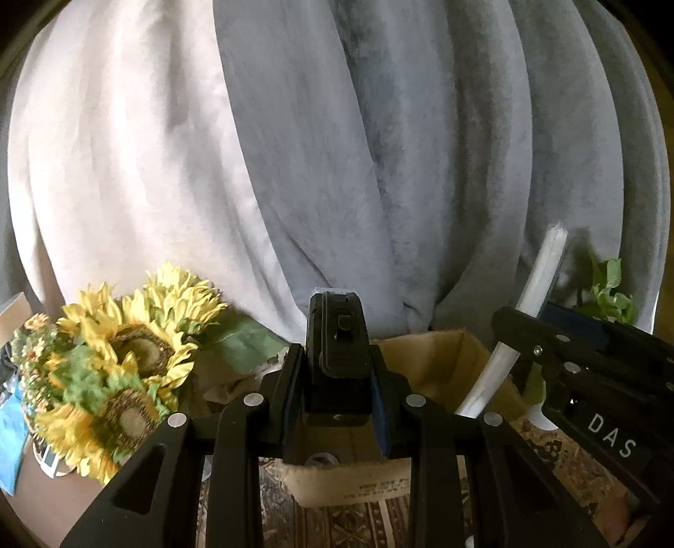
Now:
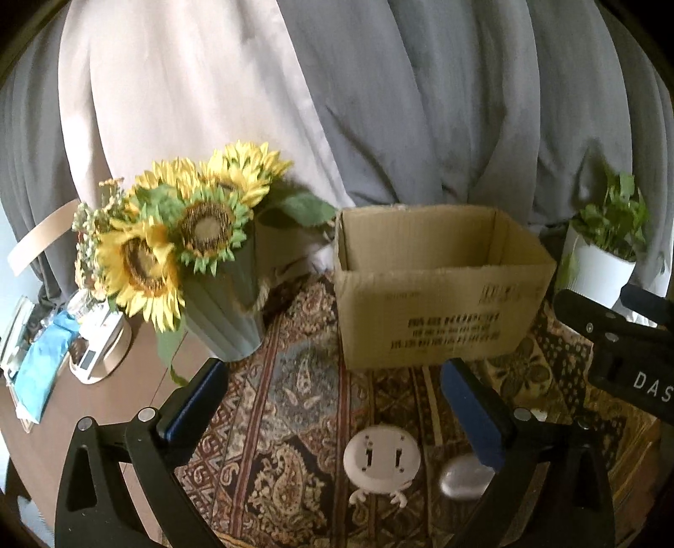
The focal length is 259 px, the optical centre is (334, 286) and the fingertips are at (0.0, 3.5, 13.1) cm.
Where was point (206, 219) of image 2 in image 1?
[129, 411]
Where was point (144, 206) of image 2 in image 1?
[66, 385]
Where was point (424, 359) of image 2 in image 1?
[380, 497]
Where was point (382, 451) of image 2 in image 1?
out of view
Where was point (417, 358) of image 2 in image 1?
[373, 498]
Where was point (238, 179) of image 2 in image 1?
[163, 335]
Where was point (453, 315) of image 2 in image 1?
[407, 476]
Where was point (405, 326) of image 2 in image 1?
[356, 488]
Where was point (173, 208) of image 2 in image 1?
[94, 394]
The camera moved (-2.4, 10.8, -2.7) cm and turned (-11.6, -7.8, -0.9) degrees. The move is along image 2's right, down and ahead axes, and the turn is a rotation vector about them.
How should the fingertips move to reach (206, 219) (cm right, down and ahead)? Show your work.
In image 1: (129, 411)
Lens distortion: too large to triangulate
Estimated depth: about 18.0 cm
Right of the camera: about -9.9 cm
Down from the camera: about -5.2 cm
From the fingertips = (right, down, depth) - fingertips = (-9.9, -5.2, 18.0) - (0.0, 3.5, 13.1) = (-9.9, -8.7, 4.9) cm
Between the fingers? no
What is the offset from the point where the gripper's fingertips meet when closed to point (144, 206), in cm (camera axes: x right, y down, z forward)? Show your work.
In image 1: (66, 385)
Lens distortion: too large to triangulate
Estimated depth: about 15.4 cm
Right of the camera: about -14.7 cm
Down from the camera: about -6.2 cm
From the fingertips = (right, down, depth) - fingertips = (-14.7, -6.2, 15.4) - (0.0, 3.5, 13.1) = (-14.7, -9.7, 2.3) cm
Between the fingers? no
